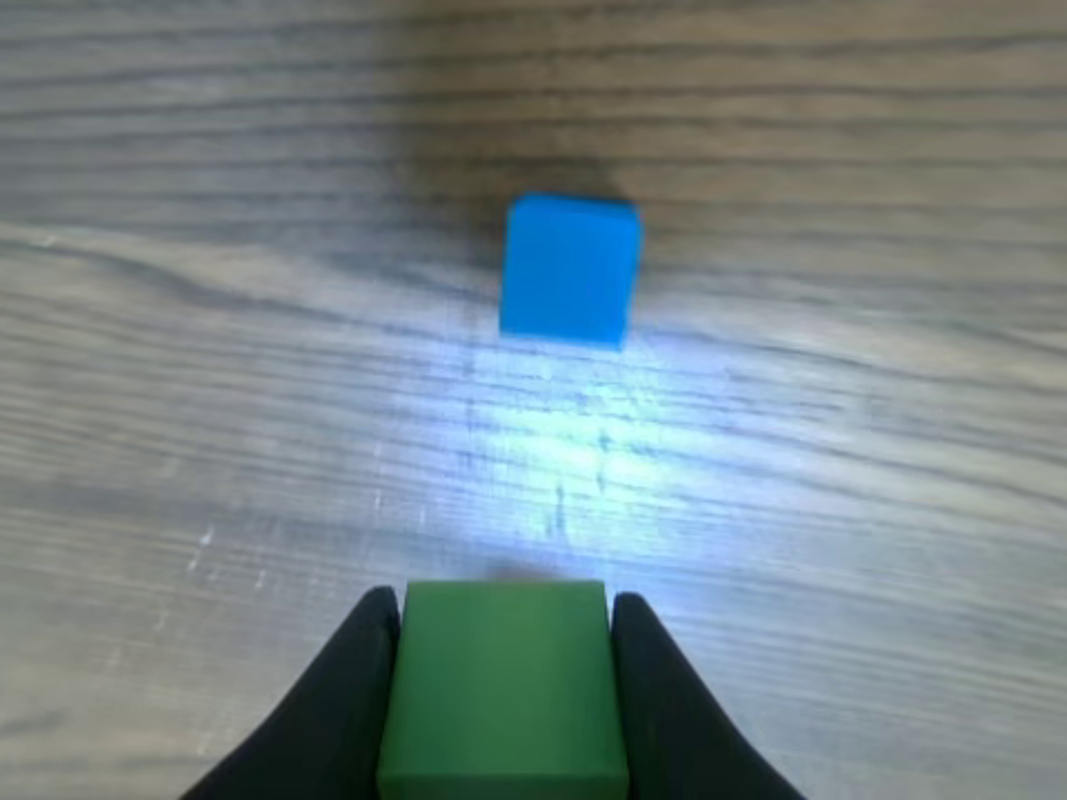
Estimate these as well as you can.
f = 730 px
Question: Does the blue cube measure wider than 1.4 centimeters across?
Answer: Yes.

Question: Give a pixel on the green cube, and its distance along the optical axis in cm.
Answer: [499, 710], 7.8 centimeters

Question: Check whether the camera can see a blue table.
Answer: No.

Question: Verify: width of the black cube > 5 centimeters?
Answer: Not in view.

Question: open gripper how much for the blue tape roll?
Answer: Blue tape roll not found.

